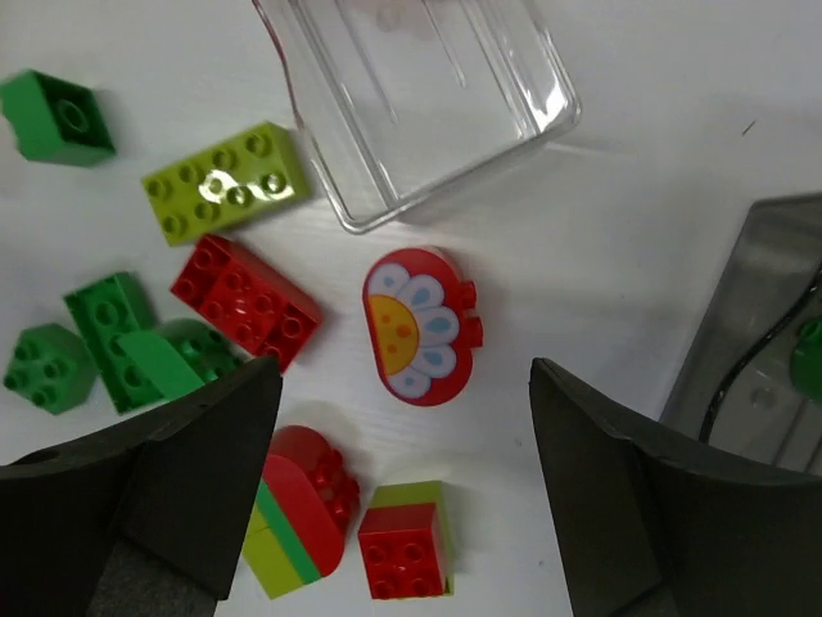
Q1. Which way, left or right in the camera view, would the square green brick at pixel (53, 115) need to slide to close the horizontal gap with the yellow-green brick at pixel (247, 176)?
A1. Right.

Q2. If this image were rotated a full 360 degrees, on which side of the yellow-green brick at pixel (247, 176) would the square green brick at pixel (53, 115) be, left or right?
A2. Left.

